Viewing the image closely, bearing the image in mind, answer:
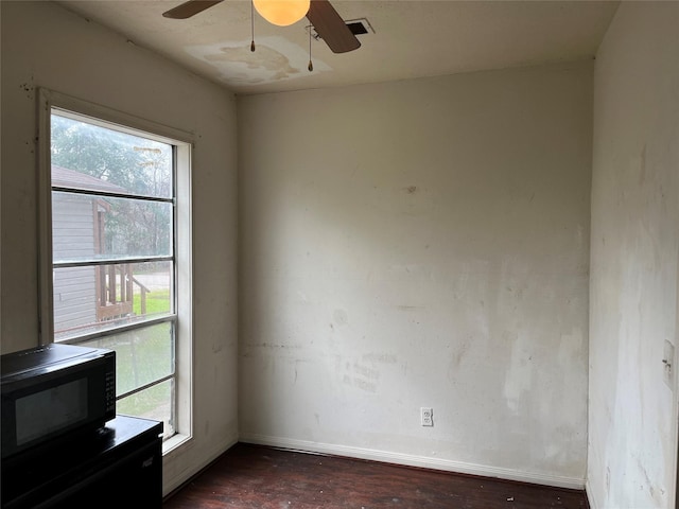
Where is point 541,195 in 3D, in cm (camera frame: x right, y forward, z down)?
(124, 282, -36)

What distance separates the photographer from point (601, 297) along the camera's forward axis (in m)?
2.44

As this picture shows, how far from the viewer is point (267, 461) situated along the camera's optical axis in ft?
10.5

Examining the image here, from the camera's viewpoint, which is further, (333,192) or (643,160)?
(333,192)

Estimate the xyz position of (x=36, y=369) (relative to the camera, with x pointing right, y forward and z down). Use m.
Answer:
(-0.92, 1.40, 0.35)

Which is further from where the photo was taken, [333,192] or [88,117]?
[333,192]

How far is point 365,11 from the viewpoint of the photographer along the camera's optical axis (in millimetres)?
2119

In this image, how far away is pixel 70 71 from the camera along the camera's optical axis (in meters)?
2.12

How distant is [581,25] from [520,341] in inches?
70.4

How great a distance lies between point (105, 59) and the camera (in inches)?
91.0

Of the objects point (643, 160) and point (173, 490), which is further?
point (173, 490)

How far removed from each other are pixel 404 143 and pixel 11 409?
8.31ft

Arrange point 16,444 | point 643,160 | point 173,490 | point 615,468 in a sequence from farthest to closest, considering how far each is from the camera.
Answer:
point 173,490, point 615,468, point 643,160, point 16,444

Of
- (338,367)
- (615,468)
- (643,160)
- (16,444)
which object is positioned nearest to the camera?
(16,444)

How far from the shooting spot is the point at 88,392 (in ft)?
4.95

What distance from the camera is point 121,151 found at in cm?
251

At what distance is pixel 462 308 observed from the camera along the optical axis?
2.99m

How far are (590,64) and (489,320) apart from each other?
1642 mm

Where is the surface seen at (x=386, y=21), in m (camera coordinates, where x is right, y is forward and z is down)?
(0.23, 2.22, -1.12)

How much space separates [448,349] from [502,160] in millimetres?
1255

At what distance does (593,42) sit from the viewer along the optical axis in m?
2.48

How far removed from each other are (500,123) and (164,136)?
204 cm

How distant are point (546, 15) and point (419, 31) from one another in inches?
23.3
